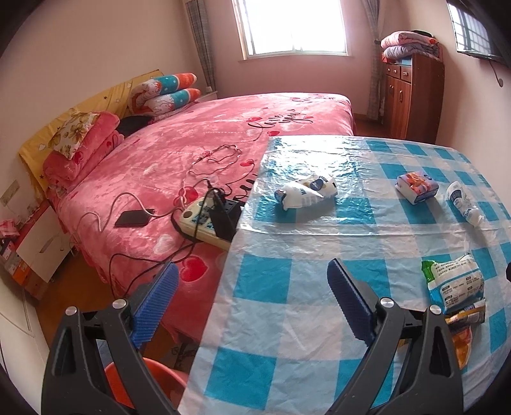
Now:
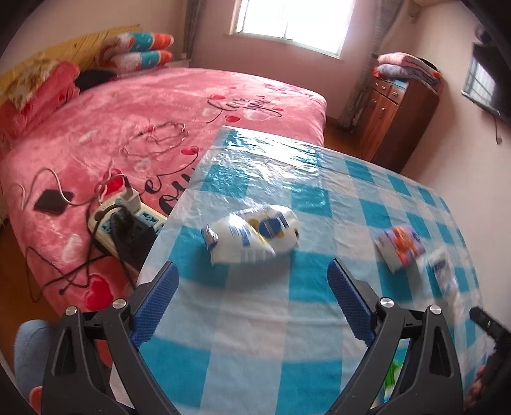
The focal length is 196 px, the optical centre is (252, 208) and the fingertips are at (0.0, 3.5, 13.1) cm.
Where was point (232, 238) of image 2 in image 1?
[294, 191]
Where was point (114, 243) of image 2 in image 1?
[206, 227]
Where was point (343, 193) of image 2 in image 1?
[366, 162]
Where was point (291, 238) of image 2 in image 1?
[331, 187]
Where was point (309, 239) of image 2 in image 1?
[345, 191]
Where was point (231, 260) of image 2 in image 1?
[296, 205]
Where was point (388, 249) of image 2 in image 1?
[404, 188]
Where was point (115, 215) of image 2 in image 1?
[205, 208]
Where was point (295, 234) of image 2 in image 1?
[333, 185]
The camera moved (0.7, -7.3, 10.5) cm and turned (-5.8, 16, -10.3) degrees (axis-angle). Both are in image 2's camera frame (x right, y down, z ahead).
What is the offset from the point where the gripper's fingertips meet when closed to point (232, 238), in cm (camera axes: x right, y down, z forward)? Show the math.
In image 1: (294, 191)
Lens distortion: small
Without the rotation = (294, 191) rotated by (5.8, -16, 10.3) degrees = (243, 174)
Shift in y = 174 - 238 = -64 px
Pixels from centre = 174 - 208 = -34 px
Depth = (focal length * move down - pixels from centre * move ahead) / shift = (196 * (-7.3) - (-34) * 10.5) / (-64) = (-1430.8 - (-357)) / (-64) = -1073.8 / (-64) = 16.8 cm
Right of the camera = (x - centre x) * depth / focal length = (232 - 252) * 16.8 / 196 = -1.7 cm
Down from the camera = (y - centre y) * depth / focal length = (238 - 208) * 16.8 / 196 = 2.6 cm
Offset = (right, down, depth) - fingertips = (-1.7, 2.6, 16.8) - (0.0, 3.5, 13.1) = (-1.7, -0.9, 3.7) cm
Between the fingers? no
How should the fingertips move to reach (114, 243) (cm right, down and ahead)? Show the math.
In image 1: (206, 227)
Lens distortion: too large to triangulate
Depth by eye ≈ 17.9 cm
Right of the camera ≈ -15.6 cm
Down from the camera ≈ 4.0 cm
Offset = (right, down, depth) - fingertips = (-15.6, 4.0, 17.9) - (0.0, 3.5, 13.1) = (-15.6, 0.5, 4.8) cm
Between the fingers? no
